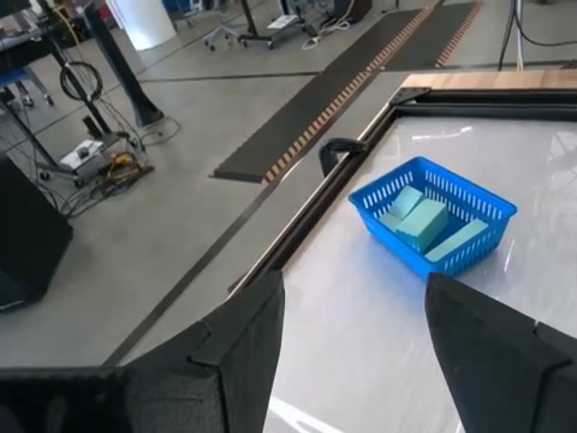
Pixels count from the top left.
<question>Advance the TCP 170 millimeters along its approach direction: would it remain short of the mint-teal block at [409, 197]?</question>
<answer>yes</answer>
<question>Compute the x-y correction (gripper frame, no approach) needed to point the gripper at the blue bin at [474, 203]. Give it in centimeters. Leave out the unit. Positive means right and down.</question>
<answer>(+16.0, +7.6)</answer>
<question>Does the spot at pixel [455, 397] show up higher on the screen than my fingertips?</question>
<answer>no</answer>
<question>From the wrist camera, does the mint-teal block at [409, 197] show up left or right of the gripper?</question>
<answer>right</answer>
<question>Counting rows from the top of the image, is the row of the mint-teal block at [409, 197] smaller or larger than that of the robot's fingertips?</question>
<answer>smaller</answer>
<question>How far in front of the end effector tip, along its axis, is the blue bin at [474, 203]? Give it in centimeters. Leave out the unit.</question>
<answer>31.8</answer>
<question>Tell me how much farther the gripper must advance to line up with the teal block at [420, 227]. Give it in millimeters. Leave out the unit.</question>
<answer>311</answer>
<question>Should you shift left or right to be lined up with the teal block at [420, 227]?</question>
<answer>right</answer>
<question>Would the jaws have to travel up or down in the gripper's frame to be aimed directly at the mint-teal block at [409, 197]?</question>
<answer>down</answer>
